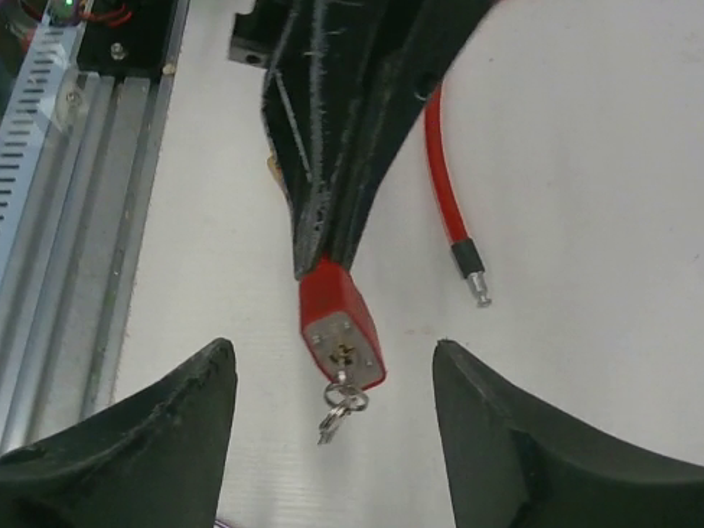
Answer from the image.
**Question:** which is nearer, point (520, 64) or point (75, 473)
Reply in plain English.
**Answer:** That would be point (75, 473).

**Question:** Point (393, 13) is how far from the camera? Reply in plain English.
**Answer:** 0.173 m, roughly.

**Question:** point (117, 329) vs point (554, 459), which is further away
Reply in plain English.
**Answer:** Point (117, 329) is further away.

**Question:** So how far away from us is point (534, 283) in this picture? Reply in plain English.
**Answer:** Around 0.404 m.

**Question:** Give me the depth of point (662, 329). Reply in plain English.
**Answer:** About 0.395 m.

